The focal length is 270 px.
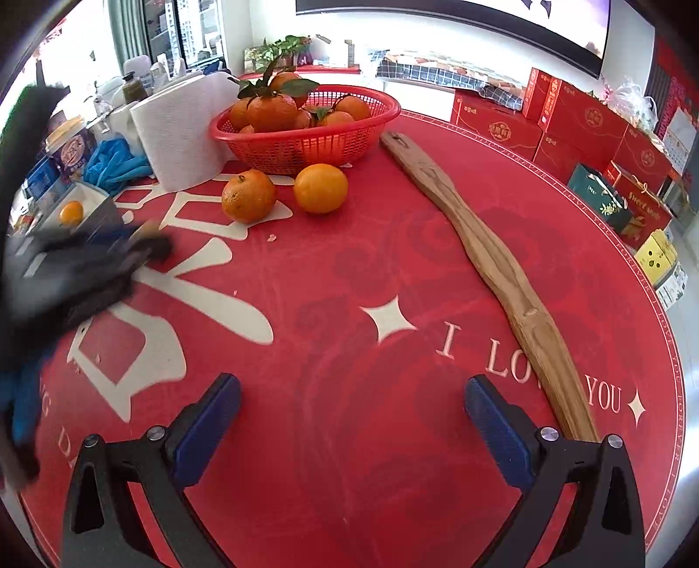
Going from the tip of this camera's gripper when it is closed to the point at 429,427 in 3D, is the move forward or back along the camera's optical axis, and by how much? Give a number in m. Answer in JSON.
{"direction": "back", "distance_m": 0.025}

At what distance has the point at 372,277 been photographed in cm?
14.8

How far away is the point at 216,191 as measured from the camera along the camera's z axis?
0.656 ft

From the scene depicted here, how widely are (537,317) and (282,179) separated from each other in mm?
210

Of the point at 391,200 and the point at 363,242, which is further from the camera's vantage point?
the point at 391,200

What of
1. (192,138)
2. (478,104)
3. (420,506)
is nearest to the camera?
(420,506)

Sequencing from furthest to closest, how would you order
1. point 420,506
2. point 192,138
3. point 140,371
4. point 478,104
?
point 478,104
point 192,138
point 140,371
point 420,506

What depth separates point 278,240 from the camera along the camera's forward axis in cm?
16.4

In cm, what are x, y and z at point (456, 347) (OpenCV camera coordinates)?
(5.1, 2.4, 12.5)

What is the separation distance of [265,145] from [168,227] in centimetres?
10.2

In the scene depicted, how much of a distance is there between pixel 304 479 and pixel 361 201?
17.4 centimetres

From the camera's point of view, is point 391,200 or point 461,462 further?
point 391,200

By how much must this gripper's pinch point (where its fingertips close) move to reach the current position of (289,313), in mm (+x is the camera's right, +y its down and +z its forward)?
(-33, -29, 6)

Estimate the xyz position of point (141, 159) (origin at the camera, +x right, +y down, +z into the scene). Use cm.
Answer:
(-25.2, -16.7, 21.7)

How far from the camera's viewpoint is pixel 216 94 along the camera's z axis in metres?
0.172

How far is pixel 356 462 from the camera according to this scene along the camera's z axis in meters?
0.097

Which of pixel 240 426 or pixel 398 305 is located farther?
pixel 398 305

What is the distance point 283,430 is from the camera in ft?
0.341

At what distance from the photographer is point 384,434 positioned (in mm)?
103

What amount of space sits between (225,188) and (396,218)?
117 millimetres

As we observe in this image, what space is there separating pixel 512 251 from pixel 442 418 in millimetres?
124

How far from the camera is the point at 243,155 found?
183 millimetres

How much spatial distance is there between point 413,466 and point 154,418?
0.127m

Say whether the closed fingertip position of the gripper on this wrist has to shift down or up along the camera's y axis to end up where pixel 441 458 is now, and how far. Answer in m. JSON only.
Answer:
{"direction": "down", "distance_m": 0.032}

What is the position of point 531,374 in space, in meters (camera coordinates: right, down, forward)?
(0.094, 0.040, 0.115)

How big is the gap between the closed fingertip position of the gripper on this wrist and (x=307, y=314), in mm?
37

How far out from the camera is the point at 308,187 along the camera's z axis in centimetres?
15.8
